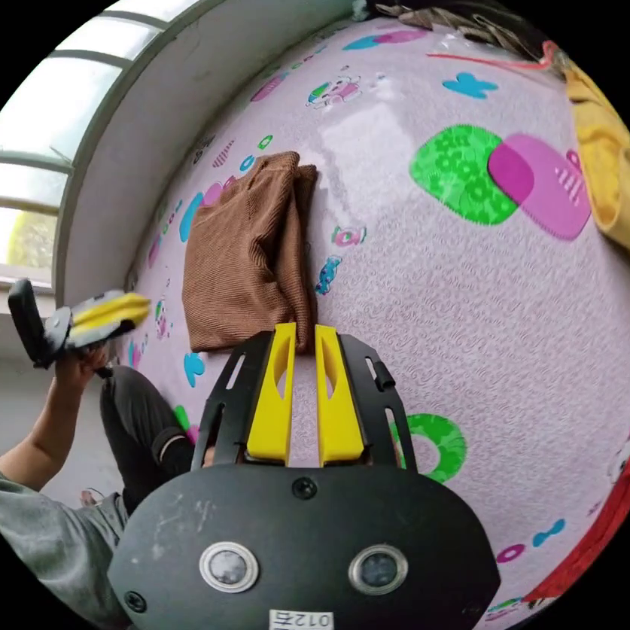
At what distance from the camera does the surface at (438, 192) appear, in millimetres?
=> 167 millimetres
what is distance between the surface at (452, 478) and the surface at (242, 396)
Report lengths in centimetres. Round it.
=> 20 centimetres
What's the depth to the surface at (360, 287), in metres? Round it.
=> 0.20 metres
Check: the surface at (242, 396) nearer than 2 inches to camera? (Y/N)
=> N
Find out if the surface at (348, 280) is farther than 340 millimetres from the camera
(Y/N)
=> N
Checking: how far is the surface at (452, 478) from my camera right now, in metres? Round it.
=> 0.13 metres
